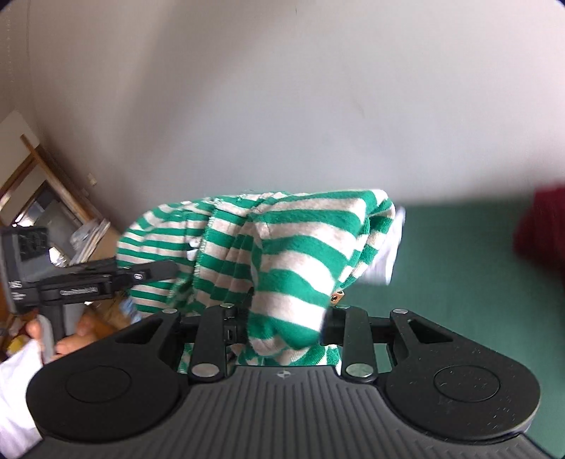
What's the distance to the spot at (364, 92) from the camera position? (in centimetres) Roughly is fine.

Estimated at 31 centimeters.

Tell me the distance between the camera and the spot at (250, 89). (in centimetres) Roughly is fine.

Depth: 41 centimeters.

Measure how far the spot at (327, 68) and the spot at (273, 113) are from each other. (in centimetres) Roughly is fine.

Looks like 14 centimeters.

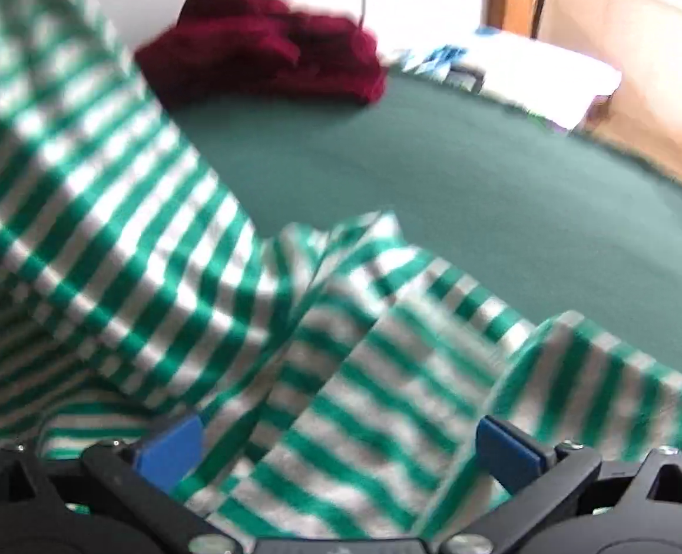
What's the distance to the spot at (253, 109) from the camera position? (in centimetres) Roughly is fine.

Estimated at 42 centimeters.

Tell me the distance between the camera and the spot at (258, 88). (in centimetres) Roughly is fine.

Depth: 43 centimeters.

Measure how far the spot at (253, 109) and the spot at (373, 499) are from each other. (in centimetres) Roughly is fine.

Looks like 39 centimeters.

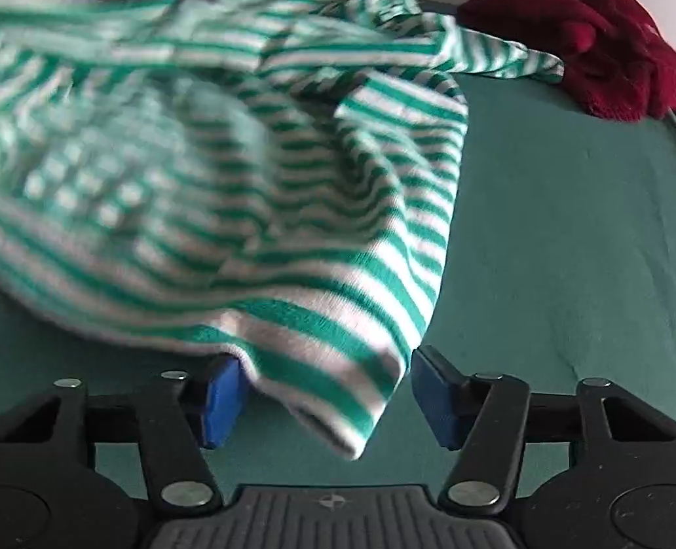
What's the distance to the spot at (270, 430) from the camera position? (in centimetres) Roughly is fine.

Estimated at 16 centimeters.

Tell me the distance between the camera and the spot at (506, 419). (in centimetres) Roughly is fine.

Depth: 8 centimeters.

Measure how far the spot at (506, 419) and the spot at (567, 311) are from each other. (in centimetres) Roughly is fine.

Looks like 15 centimeters.

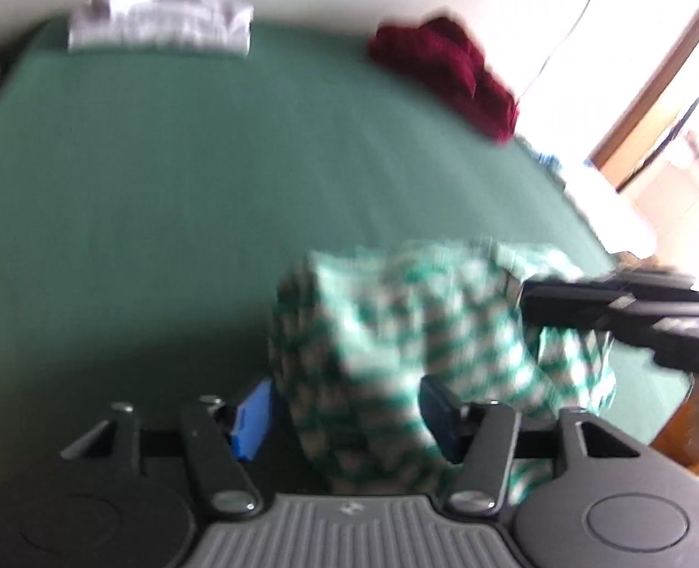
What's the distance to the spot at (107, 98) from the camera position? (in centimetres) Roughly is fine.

Estimated at 31 centimeters.

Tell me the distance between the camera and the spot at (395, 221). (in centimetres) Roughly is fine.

Depth: 36 centimeters.

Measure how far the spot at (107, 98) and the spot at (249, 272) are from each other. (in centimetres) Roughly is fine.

Looks like 24 centimeters.

